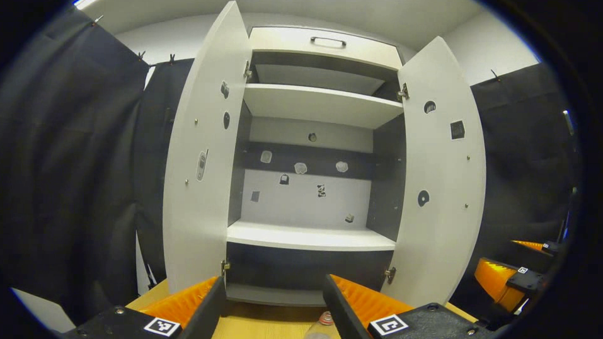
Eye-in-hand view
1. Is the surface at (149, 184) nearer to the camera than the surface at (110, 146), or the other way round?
surface at (110, 146)
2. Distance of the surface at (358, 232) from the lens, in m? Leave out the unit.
0.657
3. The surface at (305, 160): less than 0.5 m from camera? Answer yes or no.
No.
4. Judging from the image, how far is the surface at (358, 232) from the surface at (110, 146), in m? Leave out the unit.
1.203
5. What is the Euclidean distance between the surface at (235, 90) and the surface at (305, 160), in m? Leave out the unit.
0.427
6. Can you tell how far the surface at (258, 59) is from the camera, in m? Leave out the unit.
0.612
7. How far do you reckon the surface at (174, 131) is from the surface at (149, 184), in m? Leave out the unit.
0.939
